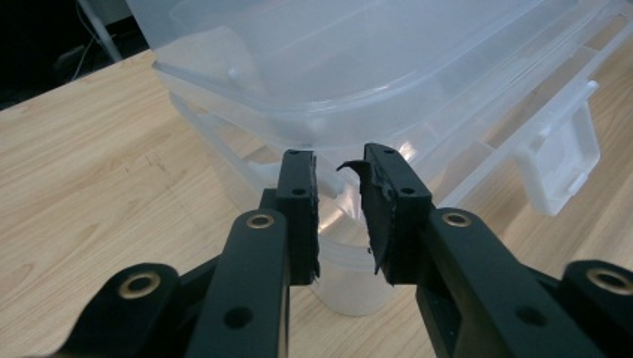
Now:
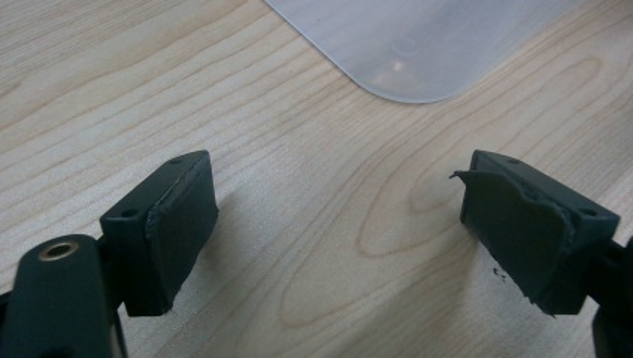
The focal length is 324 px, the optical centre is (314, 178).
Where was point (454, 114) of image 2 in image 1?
[381, 319]
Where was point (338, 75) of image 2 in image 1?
[314, 296]
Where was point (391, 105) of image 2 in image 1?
[345, 315]
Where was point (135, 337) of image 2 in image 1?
out of view
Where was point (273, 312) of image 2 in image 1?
out of view
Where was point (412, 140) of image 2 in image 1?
[357, 340]
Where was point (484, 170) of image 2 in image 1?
on the gripper
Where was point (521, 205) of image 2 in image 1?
on the gripper
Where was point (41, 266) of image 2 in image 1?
on the gripper
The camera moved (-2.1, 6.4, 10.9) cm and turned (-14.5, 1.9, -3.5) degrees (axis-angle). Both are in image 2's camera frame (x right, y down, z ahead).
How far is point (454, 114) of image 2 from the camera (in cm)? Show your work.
In image 1: (381, 319)
Lens distortion: small
Corrected for the turn = (381, 319) rotated by (14.5, -1.9, 3.5) degrees = (360, 232)
Parallax in y = 232 - 114 = 118 px
Pixels from centre = 232 - 178 = 54 px
Depth = (focal length × move down - pixels from centre × move ahead) / parallax = (324 × 6.4 - 54 × 10.9) / 118 = (2073.6 - 588.6) / 118 = 1485 / 118 = 12.6 cm
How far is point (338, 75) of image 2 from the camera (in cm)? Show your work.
In image 1: (314, 296)
Lens distortion: small
Corrected for the turn = (314, 296) rotated by (14.5, -1.9, 3.5) degrees = (299, 209)
Parallax in y = 209 - 75 = 134 px
Pixels from centre = 209 - 178 = 31 px
Depth = (focal length × move down - pixels from centre × move ahead) / parallax = (324 × 6.4 - 31 × 10.9) / 134 = (2073.6 - 337.9) / 134 = 1735.7 / 134 = 13.0 cm
